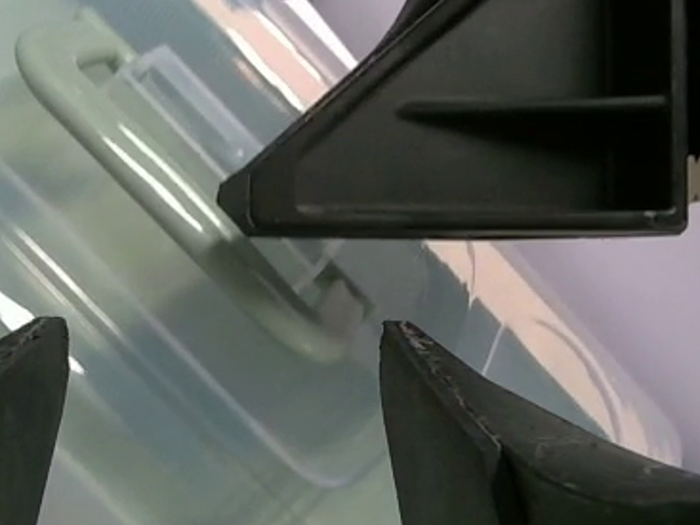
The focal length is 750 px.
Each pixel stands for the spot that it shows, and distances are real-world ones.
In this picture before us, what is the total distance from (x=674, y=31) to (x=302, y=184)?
7.4cm

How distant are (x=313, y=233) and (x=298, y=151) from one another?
0.02 metres

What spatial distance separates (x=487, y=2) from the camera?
0.15 meters

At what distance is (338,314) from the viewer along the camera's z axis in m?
0.21

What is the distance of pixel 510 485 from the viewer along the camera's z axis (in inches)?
3.10

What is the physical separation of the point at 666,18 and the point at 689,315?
64.9 cm

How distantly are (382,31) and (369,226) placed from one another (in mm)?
663

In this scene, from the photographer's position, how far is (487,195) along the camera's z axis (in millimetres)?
154

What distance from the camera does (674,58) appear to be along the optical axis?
147 mm

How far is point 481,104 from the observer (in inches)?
5.92

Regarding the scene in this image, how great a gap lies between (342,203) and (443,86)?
3.1cm

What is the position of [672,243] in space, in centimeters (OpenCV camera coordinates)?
(28.9, -1.8, 72.1)

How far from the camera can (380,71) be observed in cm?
14.7

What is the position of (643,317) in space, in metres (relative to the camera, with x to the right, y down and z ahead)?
(0.277, 0.053, 0.758)

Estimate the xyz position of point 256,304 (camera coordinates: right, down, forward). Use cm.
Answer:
(-2.5, 1.1, 19.5)

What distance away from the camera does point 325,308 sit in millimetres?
208

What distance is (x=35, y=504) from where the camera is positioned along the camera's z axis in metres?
0.12
